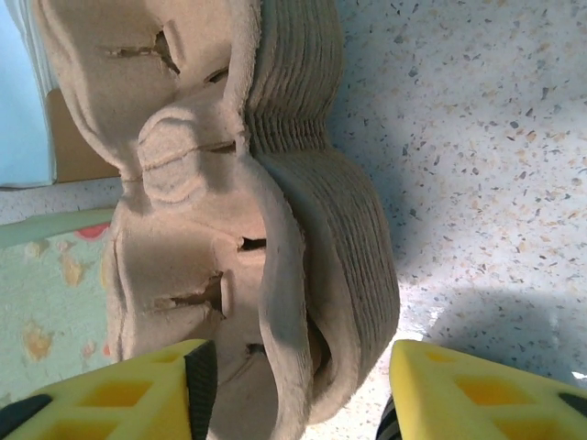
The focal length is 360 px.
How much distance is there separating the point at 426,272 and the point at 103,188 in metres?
0.280

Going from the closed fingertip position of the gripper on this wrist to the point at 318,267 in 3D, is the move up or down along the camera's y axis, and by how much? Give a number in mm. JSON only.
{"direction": "up", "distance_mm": 21}

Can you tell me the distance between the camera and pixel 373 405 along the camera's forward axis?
22.2cm

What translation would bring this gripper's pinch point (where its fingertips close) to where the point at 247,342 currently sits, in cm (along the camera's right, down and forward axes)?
(-2.3, 1.8, 6.7)

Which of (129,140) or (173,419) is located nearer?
(173,419)

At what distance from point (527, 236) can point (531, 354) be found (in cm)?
5.9

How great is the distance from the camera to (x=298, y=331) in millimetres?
94

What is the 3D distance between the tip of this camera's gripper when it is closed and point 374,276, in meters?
0.049

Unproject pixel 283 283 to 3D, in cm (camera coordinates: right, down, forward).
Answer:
(-0.3, 1.6, 9.6)

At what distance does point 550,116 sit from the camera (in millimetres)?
147

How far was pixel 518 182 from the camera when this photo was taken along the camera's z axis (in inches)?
6.22

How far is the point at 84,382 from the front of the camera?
0.222 feet

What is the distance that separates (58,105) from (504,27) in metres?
0.264

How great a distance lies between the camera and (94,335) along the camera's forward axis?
0.225 metres

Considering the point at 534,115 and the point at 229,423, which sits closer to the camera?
the point at 229,423

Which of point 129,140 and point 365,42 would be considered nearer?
point 129,140

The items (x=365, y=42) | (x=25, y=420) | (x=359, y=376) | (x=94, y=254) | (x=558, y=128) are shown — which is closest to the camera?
(x=25, y=420)

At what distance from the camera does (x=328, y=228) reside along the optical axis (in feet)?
0.358

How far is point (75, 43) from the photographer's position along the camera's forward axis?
5.67 inches

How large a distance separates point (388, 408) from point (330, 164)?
5.27 inches

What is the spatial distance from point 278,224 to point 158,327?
0.090 m

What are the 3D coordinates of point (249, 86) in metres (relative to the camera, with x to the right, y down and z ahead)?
(-0.013, -0.040, 0.105)

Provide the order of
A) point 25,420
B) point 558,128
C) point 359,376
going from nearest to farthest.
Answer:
point 25,420, point 359,376, point 558,128

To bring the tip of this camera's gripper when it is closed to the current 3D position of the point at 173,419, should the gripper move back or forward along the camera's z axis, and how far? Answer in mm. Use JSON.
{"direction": "back", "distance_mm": 26}

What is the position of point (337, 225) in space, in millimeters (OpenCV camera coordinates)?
(14, 1, 114)

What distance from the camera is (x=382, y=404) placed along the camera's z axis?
21.9 cm

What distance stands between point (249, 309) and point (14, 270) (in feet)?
0.428
